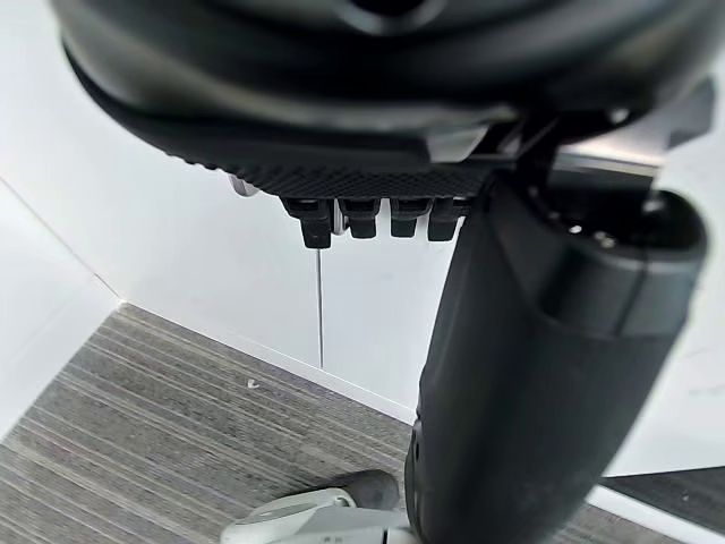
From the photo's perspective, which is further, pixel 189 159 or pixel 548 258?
pixel 189 159

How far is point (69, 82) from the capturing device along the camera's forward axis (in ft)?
0.693

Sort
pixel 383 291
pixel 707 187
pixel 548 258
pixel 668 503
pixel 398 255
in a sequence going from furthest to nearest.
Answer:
pixel 668 503, pixel 383 291, pixel 398 255, pixel 707 187, pixel 548 258

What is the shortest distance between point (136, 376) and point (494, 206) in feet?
2.368

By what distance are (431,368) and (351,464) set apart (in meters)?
0.584

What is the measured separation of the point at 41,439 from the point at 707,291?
82.6 centimetres

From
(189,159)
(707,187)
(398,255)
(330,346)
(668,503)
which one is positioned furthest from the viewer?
(668,503)

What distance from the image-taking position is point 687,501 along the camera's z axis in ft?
1.696

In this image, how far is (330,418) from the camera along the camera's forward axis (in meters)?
0.604

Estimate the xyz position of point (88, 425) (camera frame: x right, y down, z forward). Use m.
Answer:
(-0.472, 0.224, 0.549)

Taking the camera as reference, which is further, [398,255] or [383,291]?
[383,291]

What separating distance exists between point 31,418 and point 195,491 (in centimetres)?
30.0

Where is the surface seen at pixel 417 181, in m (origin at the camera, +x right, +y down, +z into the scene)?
(0.007, -0.019, 0.061)

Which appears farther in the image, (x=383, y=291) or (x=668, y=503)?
(x=668, y=503)

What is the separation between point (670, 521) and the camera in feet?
1.756

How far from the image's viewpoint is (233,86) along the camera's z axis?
0.150 ft

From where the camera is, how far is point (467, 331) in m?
0.052

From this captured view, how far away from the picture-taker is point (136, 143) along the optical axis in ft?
0.783

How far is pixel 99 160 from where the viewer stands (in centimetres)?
27.6

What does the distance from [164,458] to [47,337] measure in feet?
0.882

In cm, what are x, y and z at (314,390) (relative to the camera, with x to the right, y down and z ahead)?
(-11.6, 18.8, 62.4)

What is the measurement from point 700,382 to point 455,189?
0.275 metres

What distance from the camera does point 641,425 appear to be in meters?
0.305
